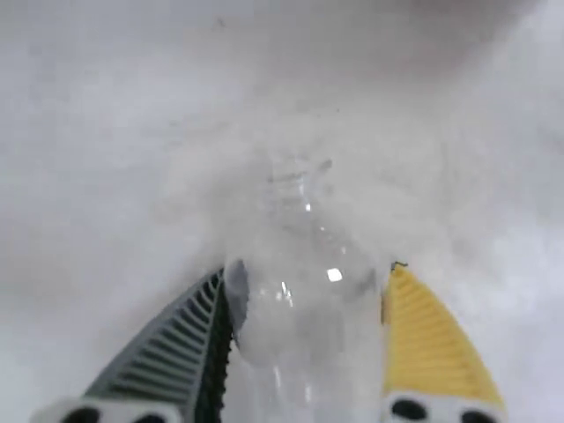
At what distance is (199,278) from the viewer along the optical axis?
0.129 metres

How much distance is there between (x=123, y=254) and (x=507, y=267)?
123 millimetres

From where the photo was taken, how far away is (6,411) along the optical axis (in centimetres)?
13.6

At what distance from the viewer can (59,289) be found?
0.126m

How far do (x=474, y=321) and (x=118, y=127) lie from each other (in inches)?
5.11

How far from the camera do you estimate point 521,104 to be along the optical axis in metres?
0.118

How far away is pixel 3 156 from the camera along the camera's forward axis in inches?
4.53

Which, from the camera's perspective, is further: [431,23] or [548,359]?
[548,359]

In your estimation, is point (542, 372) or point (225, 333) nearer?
point (225, 333)

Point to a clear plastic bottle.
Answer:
[304,264]

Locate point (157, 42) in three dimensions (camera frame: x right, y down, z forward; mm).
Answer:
(-34, -46, 109)

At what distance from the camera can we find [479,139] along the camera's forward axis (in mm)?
120

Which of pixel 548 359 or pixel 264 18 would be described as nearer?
pixel 264 18

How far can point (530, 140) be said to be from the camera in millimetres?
121

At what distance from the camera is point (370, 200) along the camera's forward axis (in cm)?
12.4

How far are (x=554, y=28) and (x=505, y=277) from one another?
0.077 m

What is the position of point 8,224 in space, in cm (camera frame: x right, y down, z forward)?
(-8.3, 0.4, 12.0)

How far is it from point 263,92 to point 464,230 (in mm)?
76
